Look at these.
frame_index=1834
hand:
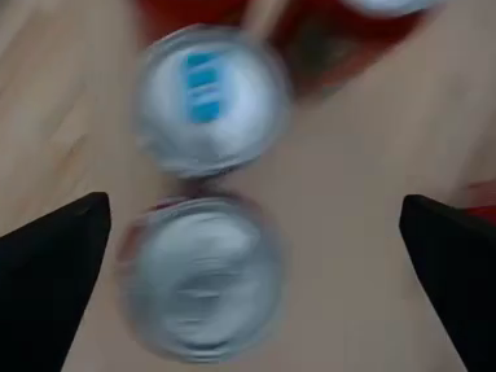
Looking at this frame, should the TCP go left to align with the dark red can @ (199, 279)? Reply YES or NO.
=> YES
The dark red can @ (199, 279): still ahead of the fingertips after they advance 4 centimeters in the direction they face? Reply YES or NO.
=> NO
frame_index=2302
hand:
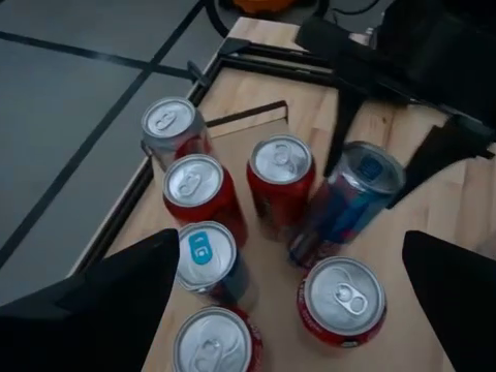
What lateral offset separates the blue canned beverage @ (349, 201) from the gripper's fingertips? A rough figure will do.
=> Right: 5 centimeters
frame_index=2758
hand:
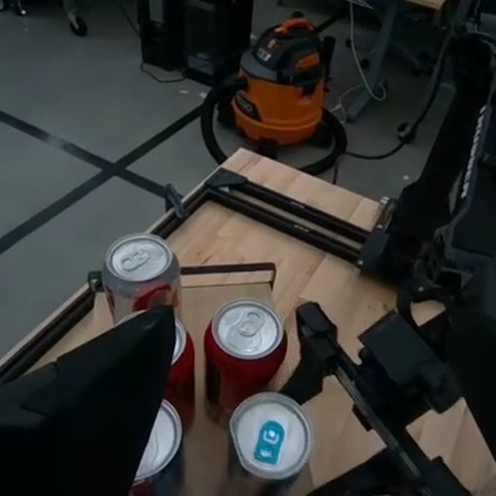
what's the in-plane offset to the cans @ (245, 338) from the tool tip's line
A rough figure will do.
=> Left: 3 centimeters, down: 12 centimeters
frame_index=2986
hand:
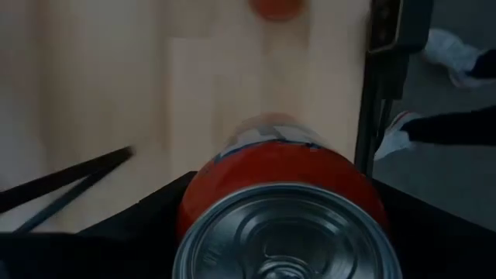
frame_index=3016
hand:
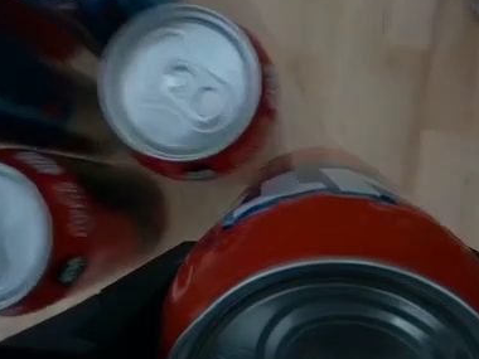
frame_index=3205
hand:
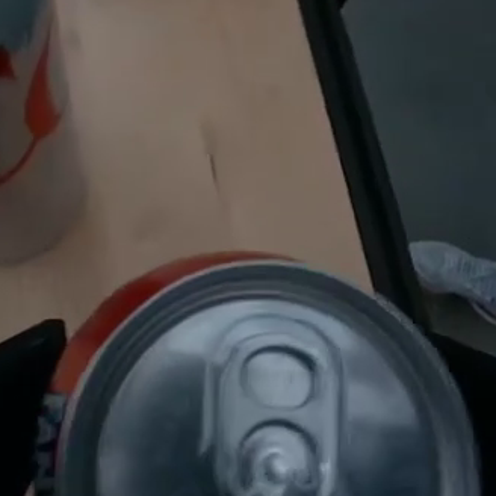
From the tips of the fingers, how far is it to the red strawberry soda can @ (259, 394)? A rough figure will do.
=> 4 centimeters
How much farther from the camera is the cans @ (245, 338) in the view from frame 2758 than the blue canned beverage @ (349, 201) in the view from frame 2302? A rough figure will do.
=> 8 centimeters
